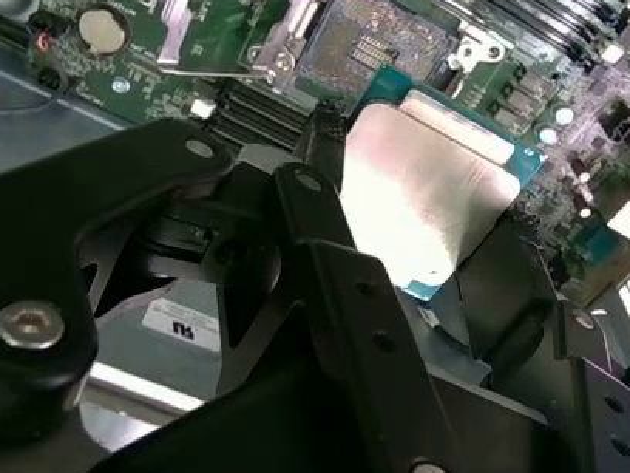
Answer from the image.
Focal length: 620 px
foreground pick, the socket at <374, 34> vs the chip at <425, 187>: The chip.
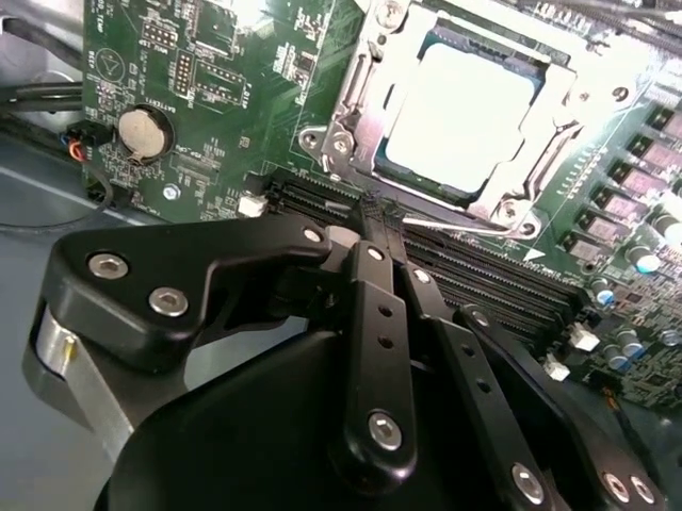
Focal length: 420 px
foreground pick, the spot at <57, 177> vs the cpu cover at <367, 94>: The cpu cover at <367, 94>.
